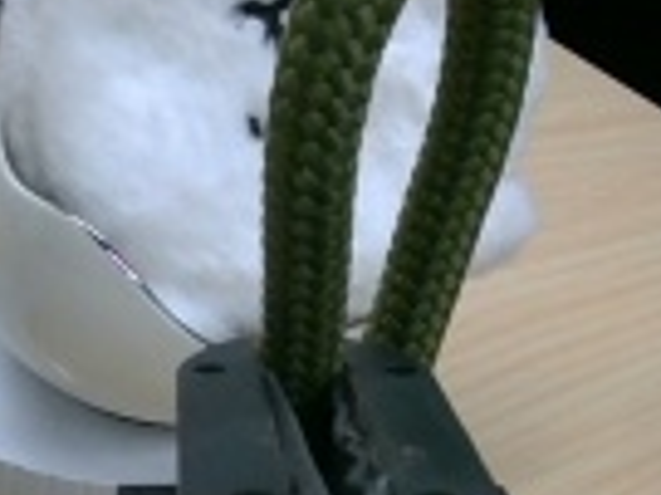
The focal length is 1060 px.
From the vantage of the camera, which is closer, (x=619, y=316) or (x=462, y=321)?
(x=462, y=321)

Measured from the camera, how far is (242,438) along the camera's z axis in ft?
0.294

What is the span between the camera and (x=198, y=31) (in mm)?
267

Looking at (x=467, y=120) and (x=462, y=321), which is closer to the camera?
(x=467, y=120)

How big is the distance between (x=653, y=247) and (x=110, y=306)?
1.199ft

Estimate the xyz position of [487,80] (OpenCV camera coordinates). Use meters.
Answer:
(0.015, -0.016, 0.107)

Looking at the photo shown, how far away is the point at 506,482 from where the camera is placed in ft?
1.200

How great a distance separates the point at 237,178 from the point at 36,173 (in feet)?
0.163

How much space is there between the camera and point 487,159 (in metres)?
0.114

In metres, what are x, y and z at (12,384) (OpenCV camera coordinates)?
(-0.093, 0.040, 0.301)

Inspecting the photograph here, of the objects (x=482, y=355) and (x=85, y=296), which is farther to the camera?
(x=482, y=355)

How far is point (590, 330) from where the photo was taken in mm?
469

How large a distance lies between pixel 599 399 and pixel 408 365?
33.1cm

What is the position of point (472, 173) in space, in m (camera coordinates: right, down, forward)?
(0.014, -0.007, 0.114)

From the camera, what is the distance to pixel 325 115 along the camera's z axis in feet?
0.304

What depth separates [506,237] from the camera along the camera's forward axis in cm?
29.3

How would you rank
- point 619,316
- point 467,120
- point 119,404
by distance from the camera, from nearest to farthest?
point 467,120
point 119,404
point 619,316

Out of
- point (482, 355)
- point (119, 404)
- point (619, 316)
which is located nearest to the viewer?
point (119, 404)

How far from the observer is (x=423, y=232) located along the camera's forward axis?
0.396 feet

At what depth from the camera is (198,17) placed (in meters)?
0.266

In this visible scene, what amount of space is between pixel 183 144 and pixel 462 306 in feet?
0.704

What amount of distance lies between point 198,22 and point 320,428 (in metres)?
0.171
